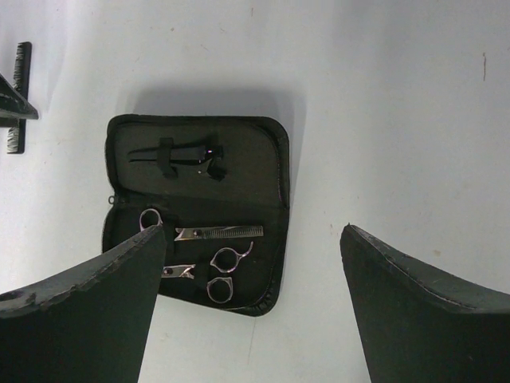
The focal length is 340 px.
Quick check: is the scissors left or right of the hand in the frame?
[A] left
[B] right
A
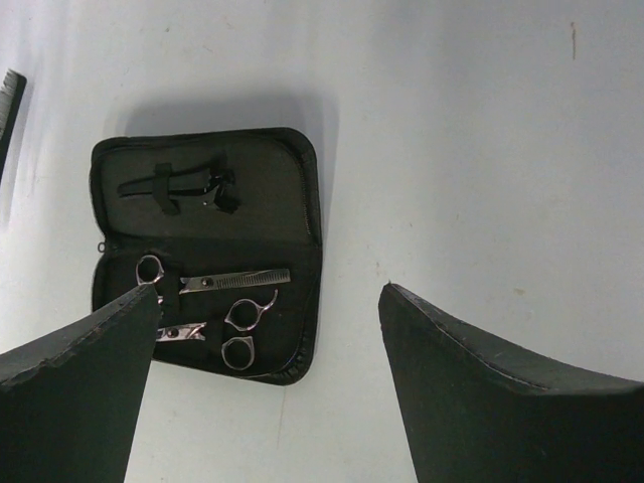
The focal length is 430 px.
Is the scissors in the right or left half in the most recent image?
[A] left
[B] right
A
